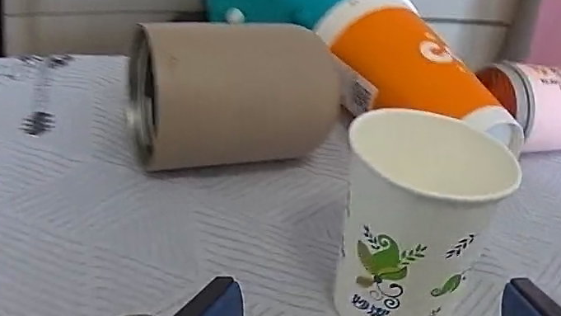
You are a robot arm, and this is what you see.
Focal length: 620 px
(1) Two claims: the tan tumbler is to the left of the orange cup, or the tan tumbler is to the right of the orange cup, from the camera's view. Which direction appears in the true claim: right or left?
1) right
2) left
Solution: 2
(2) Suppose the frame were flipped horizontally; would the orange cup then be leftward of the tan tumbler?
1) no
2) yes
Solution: 2
